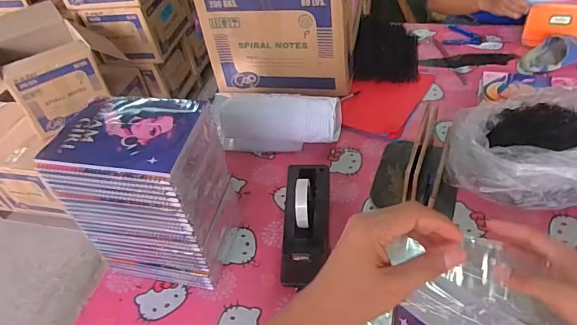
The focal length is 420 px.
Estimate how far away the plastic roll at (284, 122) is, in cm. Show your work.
Edge pixels: (217, 122), (341, 122)
True size ~ 26.7 cm
Size in pixels = 341 - 217 = 124 px
Depth = focal length * true size / size in pixels = 420 * 26.7 / 124 = 90.4 cm
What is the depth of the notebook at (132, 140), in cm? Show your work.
Edge pixels: (36, 160), (206, 104)
True size ~ 24.9 cm
Size in pixels = sqrt((206 - 36)**2 + (160 - 104)**2) = 179 px
Depth = focal length * true size / size in pixels = 420 * 24.9 / 179 = 58.4 cm
